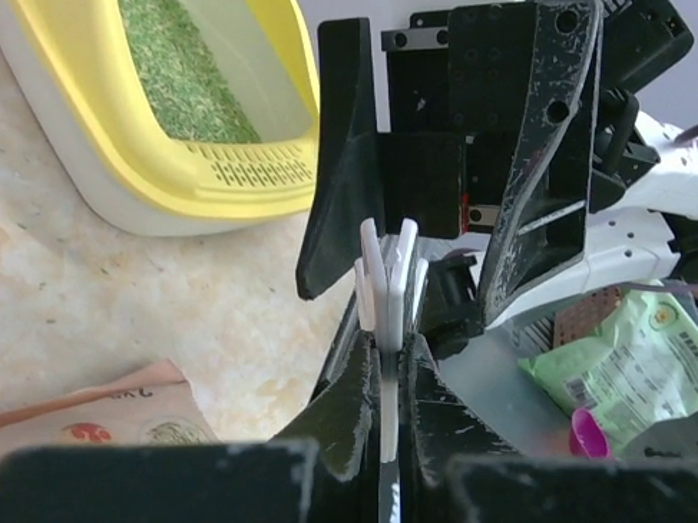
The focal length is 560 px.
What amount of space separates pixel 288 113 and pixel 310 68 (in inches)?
2.47

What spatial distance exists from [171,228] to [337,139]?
0.27m

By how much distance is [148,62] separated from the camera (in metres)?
0.58

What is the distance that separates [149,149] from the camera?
1.327 ft

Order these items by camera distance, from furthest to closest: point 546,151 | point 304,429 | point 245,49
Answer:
point 245,49
point 546,151
point 304,429

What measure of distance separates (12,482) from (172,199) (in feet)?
1.32

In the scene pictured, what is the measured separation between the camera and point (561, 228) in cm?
22.5

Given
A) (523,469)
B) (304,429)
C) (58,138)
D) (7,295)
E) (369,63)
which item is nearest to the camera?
(523,469)

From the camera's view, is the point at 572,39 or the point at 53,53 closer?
the point at 572,39

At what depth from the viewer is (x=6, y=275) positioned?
39.3 centimetres

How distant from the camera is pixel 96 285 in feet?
1.43

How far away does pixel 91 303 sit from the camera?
426 millimetres

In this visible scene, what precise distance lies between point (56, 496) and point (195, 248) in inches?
19.98

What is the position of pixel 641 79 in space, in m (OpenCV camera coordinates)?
(0.156, -0.098, 0.289)

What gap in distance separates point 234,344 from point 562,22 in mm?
386

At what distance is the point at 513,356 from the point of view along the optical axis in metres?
0.86

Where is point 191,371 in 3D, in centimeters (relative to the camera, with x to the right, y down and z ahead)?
(-12.6, 8.9, 45.6)

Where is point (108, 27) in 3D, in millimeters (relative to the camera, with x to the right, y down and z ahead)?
(-166, -161, 401)

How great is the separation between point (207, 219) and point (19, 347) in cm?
15.2

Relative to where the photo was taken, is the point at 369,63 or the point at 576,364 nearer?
the point at 369,63

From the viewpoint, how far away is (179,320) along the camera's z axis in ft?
1.55

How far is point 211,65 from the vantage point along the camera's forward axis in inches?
26.07

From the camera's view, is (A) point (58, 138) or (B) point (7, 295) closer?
(B) point (7, 295)
